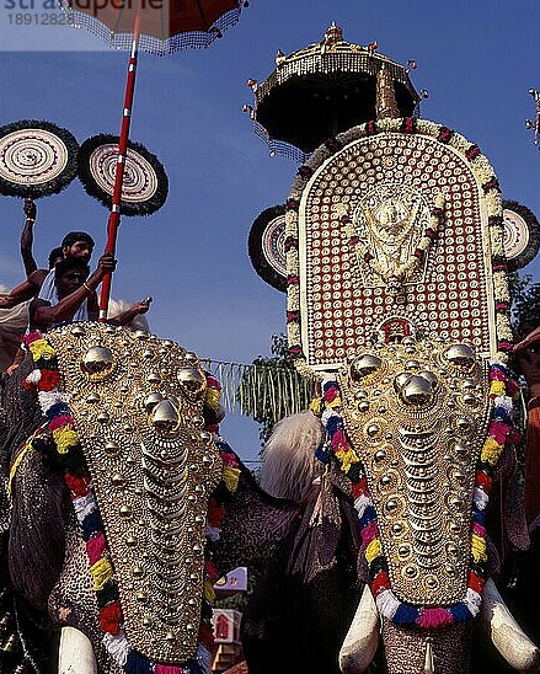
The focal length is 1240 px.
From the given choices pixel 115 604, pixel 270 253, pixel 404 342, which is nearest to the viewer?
pixel 115 604

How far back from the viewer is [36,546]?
3.89 metres

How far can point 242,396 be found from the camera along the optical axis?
24.2 feet

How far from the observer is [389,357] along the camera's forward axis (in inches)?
183

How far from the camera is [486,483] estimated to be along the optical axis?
4.38 meters

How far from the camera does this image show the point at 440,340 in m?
4.75

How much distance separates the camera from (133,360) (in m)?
4.18

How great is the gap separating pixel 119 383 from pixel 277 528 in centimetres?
78

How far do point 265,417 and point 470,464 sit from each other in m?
3.11

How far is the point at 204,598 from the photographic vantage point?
12.5 ft

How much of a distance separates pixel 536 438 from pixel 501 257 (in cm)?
93

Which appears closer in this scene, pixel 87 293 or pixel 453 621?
pixel 453 621

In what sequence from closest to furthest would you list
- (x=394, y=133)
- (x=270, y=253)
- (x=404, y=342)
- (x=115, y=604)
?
(x=115, y=604) < (x=404, y=342) < (x=394, y=133) < (x=270, y=253)

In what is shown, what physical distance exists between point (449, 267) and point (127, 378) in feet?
6.20

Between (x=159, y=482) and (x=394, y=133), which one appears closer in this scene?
(x=159, y=482)

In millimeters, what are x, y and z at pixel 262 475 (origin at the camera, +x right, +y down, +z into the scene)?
(-32, 600, 5395)

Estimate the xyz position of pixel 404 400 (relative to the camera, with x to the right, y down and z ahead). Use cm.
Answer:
(47, 22, 440)

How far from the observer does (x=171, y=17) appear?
6951mm

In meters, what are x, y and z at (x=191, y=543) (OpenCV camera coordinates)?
(-0.24, 0.63, 3.79)

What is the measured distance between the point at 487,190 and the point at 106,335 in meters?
2.03

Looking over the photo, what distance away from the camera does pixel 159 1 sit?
6807mm

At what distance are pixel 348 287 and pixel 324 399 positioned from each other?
0.86 metres
